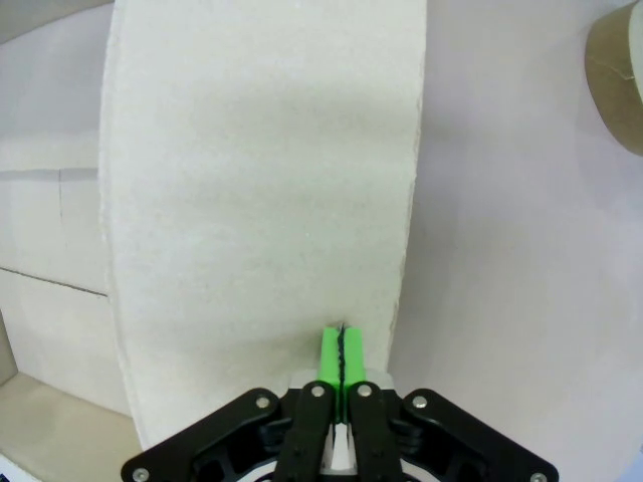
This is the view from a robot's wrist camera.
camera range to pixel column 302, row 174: 125 millimetres
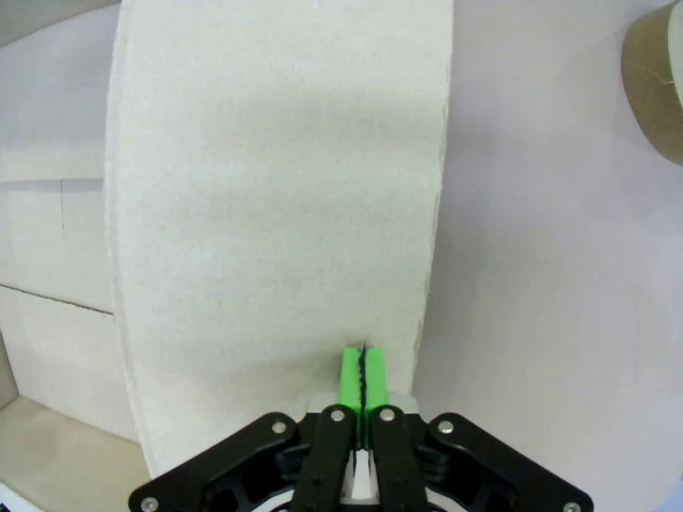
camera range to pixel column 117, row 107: 107 millimetres
